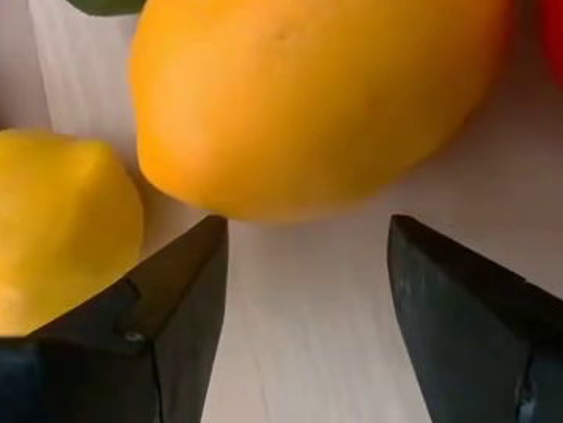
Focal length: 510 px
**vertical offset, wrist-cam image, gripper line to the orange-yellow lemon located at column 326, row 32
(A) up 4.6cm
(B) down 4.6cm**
A

